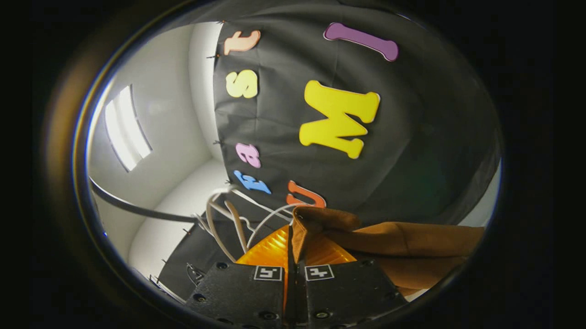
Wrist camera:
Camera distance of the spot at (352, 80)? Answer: 0.448m.
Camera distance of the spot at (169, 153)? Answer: 1.505m.
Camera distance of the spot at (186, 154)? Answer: 1.821m.
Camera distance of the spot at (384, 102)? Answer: 0.448m.
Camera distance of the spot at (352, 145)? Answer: 0.660m.
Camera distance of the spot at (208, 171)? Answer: 2.127m.
